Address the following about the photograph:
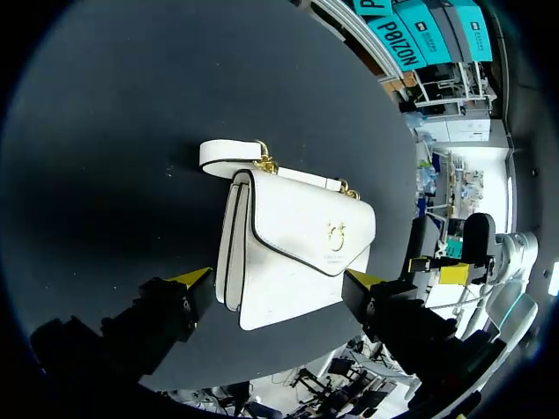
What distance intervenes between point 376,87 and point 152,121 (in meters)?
0.501

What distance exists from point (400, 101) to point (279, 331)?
4.288 meters

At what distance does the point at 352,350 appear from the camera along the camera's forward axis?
4.861 ft

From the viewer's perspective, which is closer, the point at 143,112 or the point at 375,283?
the point at 375,283

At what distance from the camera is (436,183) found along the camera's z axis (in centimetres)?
291.9

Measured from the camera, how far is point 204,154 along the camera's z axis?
0.134 metres

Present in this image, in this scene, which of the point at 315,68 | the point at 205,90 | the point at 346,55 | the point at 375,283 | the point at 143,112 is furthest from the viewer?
the point at 346,55

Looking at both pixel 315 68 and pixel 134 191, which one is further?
pixel 315 68

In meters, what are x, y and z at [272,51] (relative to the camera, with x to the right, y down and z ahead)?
(-0.010, -0.217, 0.188)

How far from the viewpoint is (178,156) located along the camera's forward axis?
14.6cm

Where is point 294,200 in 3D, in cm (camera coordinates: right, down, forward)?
(1.3, -0.8, 15.7)

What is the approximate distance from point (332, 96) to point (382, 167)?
0.649 feet

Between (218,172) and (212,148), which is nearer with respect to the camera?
(212,148)

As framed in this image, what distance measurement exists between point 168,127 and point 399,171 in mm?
532

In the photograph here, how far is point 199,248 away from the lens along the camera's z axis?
16.3 centimetres

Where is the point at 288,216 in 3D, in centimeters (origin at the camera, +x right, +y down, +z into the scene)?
(0.8, 0.5, 15.2)

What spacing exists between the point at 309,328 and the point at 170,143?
0.326m

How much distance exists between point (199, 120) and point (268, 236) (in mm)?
127

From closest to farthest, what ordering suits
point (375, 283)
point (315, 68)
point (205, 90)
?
point (375, 283) < point (205, 90) < point (315, 68)

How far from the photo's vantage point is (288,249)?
152 millimetres

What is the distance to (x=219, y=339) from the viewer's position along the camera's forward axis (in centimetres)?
17.7

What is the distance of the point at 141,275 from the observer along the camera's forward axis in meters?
0.130

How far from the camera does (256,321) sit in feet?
0.448
